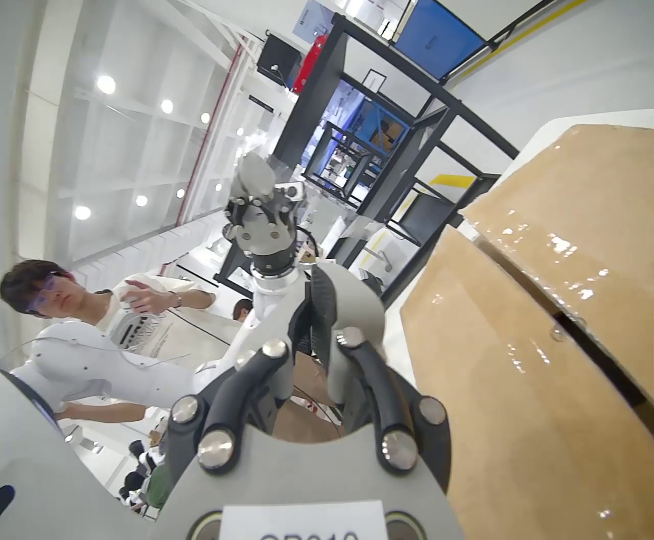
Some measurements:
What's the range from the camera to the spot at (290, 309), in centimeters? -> 10.8 cm
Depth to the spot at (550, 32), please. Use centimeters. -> 159.3 cm
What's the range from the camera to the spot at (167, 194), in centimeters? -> 538.3 cm
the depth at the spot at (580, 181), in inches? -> 6.1 in
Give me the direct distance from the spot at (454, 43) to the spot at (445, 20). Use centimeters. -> 30.6 cm
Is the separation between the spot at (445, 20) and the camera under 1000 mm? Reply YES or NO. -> NO
